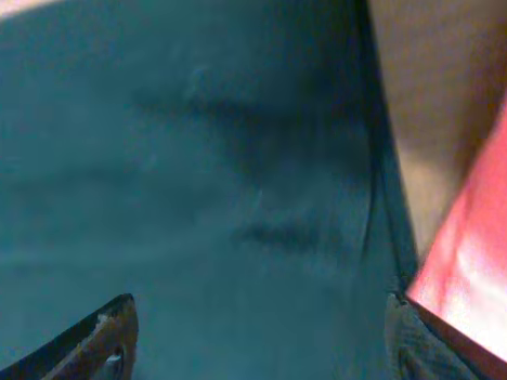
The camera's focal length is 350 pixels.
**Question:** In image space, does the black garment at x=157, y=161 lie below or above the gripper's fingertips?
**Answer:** above

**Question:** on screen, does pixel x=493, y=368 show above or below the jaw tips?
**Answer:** below

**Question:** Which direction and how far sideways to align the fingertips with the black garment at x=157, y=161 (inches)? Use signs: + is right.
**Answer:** -2.1

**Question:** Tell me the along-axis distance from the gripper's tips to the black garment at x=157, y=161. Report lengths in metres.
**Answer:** 0.098

